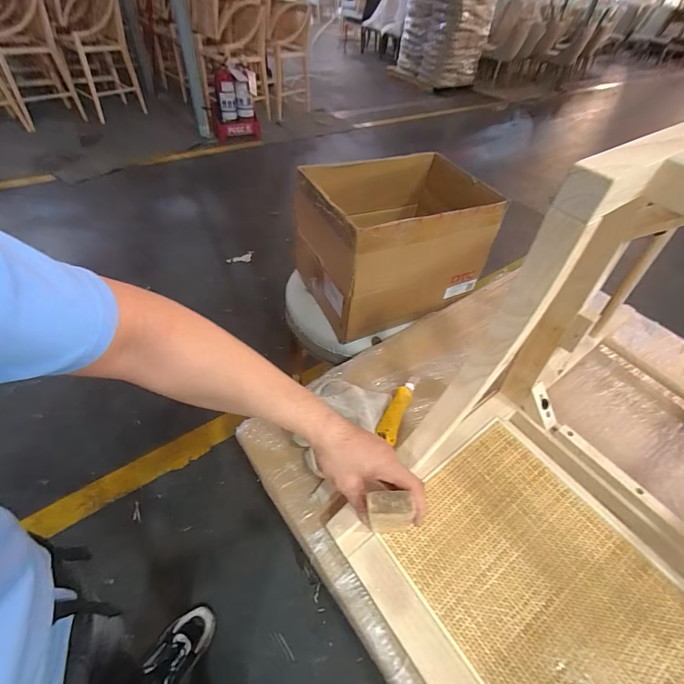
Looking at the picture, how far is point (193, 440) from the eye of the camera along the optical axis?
1430mm

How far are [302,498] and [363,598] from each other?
15.9 centimetres

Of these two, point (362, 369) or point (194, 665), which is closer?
point (362, 369)

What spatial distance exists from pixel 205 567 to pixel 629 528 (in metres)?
1.160

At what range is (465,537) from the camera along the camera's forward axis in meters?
0.507

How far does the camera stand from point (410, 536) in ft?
1.675

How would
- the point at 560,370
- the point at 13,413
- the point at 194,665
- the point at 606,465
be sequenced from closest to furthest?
the point at 606,465, the point at 560,370, the point at 194,665, the point at 13,413

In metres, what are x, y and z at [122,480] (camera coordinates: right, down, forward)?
(-0.795, 0.500, 1.294)

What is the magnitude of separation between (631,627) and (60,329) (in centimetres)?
68.9

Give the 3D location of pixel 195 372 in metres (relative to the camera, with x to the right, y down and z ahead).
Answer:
(-0.149, 0.031, 0.363)

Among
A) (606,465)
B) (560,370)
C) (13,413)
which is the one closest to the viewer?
(606,465)

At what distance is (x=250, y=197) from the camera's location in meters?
2.693

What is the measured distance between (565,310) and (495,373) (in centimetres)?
13.6

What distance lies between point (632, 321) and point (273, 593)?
127.3cm

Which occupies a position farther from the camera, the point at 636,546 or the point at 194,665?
the point at 194,665

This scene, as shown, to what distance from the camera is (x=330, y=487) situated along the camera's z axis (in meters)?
0.573

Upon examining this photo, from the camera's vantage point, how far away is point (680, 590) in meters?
0.453

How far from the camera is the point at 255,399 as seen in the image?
38.5 cm

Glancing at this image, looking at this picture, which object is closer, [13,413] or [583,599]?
[583,599]

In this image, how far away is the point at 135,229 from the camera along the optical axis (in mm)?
2378

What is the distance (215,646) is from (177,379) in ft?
3.490

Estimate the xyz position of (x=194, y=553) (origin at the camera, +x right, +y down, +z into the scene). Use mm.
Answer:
(-482, 693, 1168)

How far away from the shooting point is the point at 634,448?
0.673m
